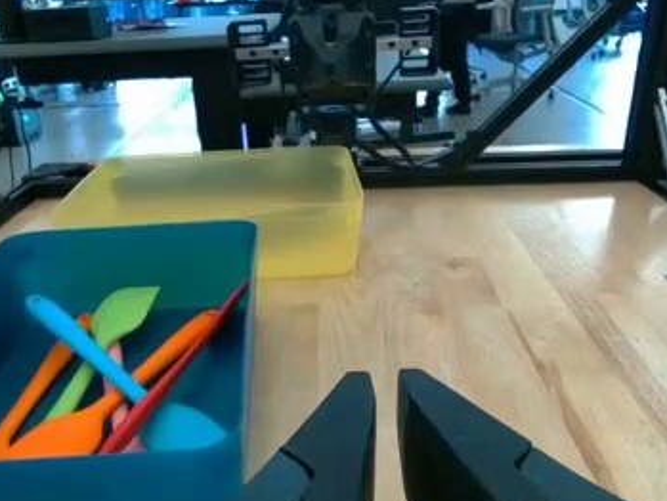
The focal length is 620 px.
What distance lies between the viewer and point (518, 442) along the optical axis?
0.075 m

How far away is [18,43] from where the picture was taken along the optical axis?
1.077 m

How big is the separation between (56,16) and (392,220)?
76.6 cm

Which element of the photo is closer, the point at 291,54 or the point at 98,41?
the point at 291,54

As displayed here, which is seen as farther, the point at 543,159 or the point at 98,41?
the point at 98,41

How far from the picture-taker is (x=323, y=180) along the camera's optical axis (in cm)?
66.1

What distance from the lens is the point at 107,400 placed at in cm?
34.4

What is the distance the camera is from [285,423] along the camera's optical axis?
0.351 meters

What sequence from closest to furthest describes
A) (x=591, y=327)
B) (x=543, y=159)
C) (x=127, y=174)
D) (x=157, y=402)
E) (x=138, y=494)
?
(x=138, y=494)
(x=157, y=402)
(x=591, y=327)
(x=127, y=174)
(x=543, y=159)

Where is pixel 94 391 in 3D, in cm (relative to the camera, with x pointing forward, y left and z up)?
(36.9, 14.6, -8.6)

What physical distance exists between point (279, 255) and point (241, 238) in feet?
0.251

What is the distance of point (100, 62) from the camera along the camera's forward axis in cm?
106.9

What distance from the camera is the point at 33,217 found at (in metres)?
0.686

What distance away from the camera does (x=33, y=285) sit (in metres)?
0.447

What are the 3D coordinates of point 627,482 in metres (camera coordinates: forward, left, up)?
(0.303, -0.146, -0.115)

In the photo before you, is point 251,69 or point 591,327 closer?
point 591,327

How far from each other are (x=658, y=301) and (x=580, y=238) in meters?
0.128

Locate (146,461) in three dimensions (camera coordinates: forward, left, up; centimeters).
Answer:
(22.1, 6.9, -7.7)

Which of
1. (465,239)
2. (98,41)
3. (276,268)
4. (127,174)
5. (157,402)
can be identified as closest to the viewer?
(157,402)

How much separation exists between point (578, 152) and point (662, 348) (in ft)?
1.412

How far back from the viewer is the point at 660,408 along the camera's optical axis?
1.161ft

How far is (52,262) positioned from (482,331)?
0.315 meters

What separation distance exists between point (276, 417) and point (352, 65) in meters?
0.310
